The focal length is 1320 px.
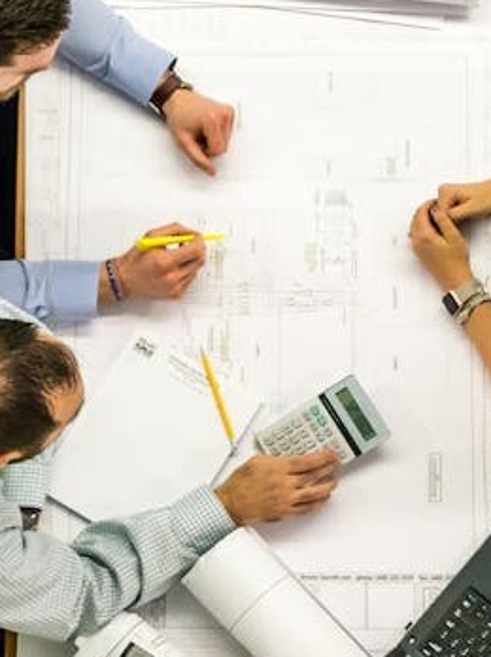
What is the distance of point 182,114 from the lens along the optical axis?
146 cm

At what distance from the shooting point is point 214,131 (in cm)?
145

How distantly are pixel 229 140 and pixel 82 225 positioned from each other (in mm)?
191

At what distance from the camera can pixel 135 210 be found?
4.87 feet

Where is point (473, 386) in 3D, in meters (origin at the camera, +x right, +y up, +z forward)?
(0.24, -0.06, 1.41)

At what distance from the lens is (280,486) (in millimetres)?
1333

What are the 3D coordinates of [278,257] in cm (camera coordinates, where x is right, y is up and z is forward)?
(4, 8, 145)

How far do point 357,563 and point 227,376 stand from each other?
24 cm

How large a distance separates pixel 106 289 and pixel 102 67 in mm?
260

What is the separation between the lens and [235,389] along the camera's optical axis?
141 centimetres

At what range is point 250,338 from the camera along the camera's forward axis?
143cm

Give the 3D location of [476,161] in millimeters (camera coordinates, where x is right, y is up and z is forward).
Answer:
(257, 186, 1478)

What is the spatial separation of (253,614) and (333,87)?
598 millimetres

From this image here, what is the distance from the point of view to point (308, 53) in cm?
151

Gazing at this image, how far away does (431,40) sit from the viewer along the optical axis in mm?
1508

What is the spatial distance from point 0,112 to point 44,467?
590 millimetres

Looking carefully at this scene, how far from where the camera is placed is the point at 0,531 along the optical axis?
1293 mm

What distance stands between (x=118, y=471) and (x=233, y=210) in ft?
1.04
